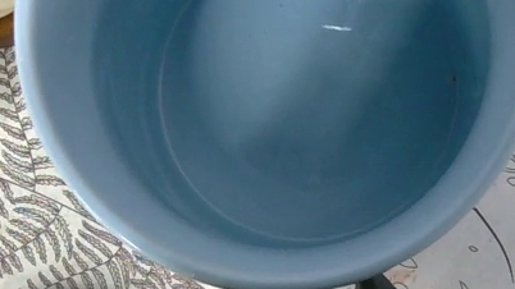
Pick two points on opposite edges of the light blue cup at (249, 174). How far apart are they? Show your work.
True size ≈ 7.2 cm
Edge pixels: (64, 174), (496, 174)
Size in pixels = 496 - 64 = 432 px
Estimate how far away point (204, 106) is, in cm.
13.9
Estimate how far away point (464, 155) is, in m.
0.094
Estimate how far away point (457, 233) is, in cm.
18.9
